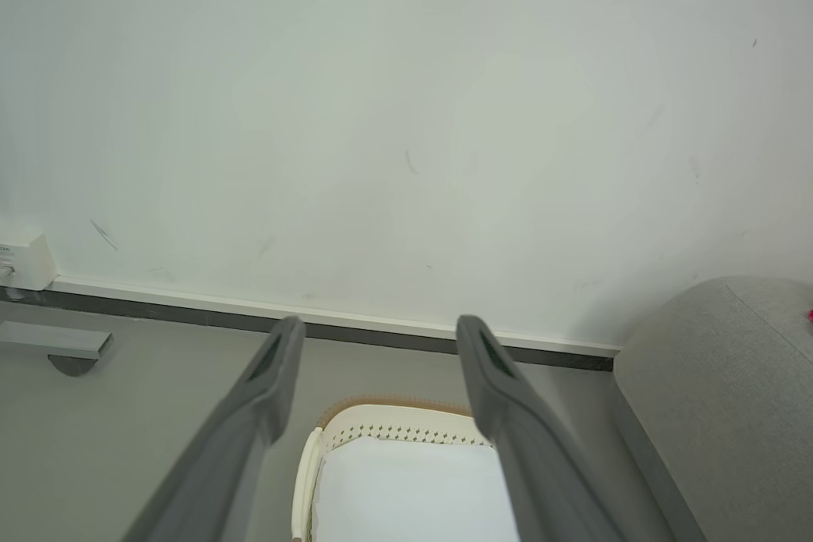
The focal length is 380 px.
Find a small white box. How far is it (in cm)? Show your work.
Pixel: (12, 246)
Endpoints: (5, 226), (26, 288)
Size in the image = √((26 - 5)² + (288 - 226)²) = 65 px
Actual size ≈ 10.8 cm
Depth = focal length · actual size / size in the image = 380 · 10.8 / 65 = 63.1 cm
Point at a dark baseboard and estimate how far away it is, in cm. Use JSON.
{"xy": [67, 301], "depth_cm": 69.9}
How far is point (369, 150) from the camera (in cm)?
54.9
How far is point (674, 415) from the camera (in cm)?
52.5
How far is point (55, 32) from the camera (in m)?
0.452
